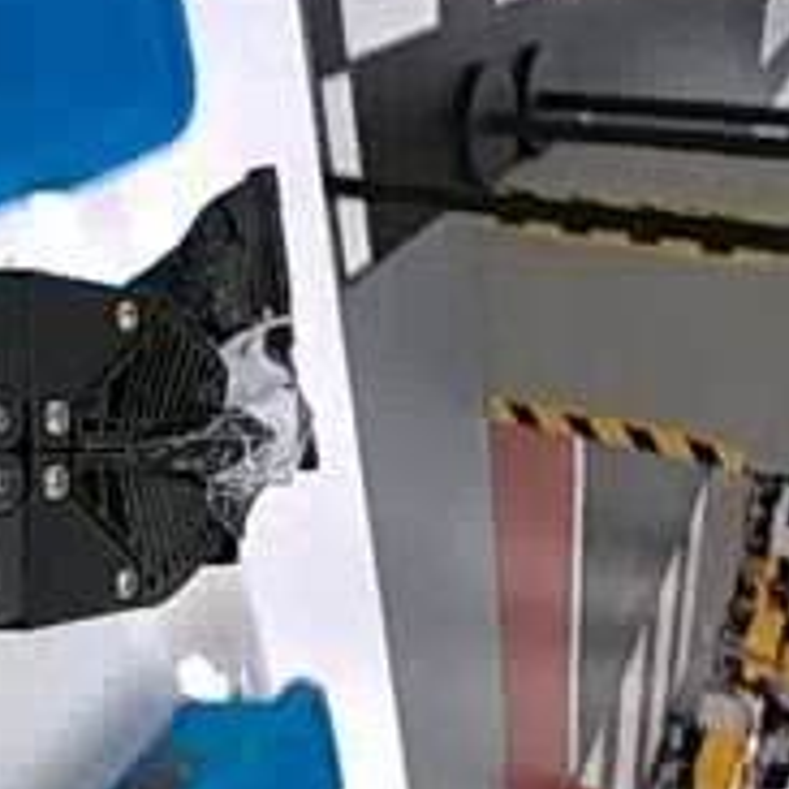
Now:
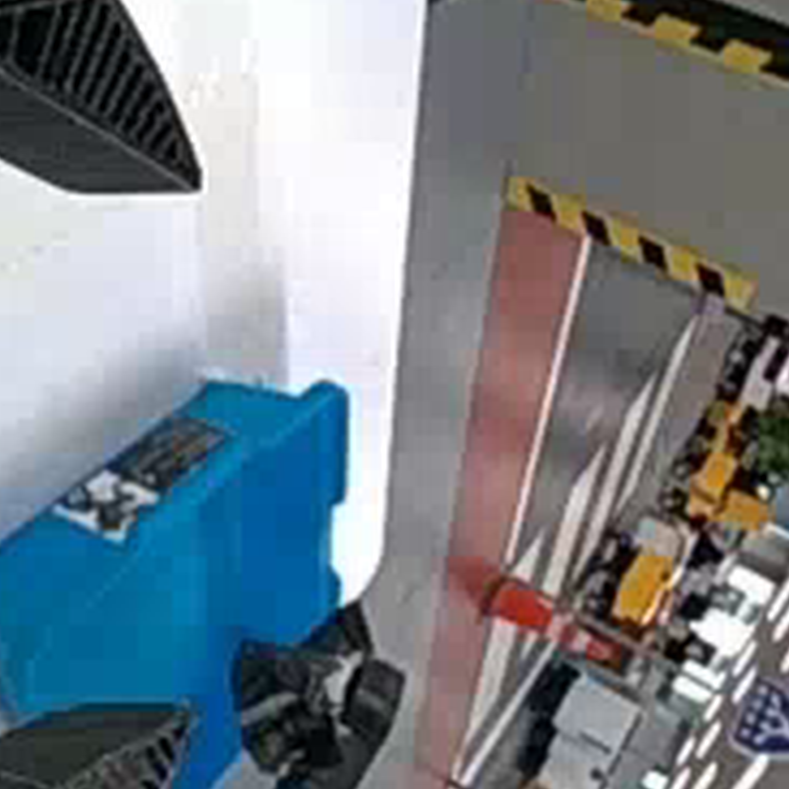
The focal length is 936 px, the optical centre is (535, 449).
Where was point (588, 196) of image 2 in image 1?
[568, 402]
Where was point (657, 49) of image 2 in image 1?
[601, 254]
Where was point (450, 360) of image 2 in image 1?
[469, 582]
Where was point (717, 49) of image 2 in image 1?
[655, 244]
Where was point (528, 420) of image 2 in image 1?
[560, 619]
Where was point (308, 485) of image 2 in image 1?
[301, 786]
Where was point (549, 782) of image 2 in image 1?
out of view
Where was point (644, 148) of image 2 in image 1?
[610, 345]
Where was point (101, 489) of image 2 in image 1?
out of view
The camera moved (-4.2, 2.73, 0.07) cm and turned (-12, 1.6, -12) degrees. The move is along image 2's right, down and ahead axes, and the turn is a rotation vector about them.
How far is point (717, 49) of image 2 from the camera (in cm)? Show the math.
In image 1: (655, 244)
Lens distortion: small
Corrected for the turn = (655, 244) rotated by (12, -1.6, 12) degrees = (700, 58)
Shift in x = 700 - 717 = -17 px
Pixels from centre = 700 - 535 = 165 px
Depth = (focal length * move right - pixels from centre * move ahead) / shift = (936 * (-4.2) - 165 * 0.07) / (-17) = (-3931.2 - 11.55) / (-17) = -3942.75 / (-17) = 231.9 cm
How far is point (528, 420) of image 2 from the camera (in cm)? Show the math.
In image 1: (560, 619)
Lens distortion: small
Corrected for the turn = (560, 619) rotated by (12, -1.6, 12) degrees = (519, 421)
Shift in x = 519 - 528 = -9 px, too small to triangulate
Estimated depth ~ 439.9 cm
